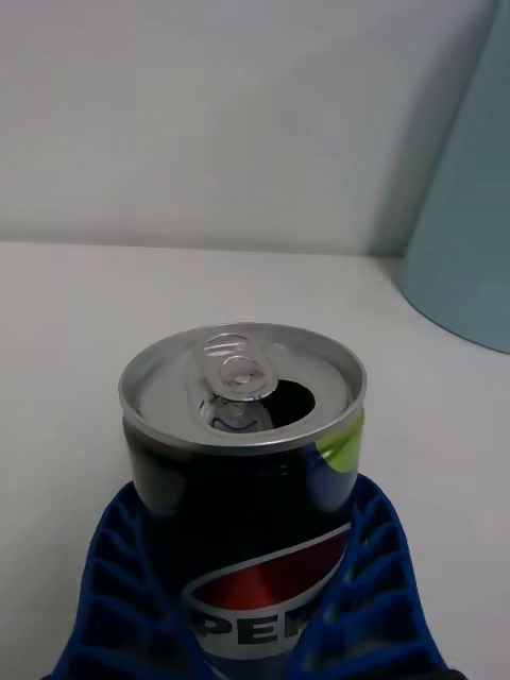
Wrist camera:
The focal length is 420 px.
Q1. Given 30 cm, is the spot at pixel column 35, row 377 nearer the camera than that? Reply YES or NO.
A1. YES

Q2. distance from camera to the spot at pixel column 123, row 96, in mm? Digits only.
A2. 292

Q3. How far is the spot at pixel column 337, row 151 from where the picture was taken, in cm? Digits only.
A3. 33.8

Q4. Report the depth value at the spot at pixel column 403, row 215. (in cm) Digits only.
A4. 38.2

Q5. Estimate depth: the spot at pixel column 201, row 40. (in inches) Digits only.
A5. 11.0

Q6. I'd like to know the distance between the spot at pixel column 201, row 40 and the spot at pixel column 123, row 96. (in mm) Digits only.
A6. 65

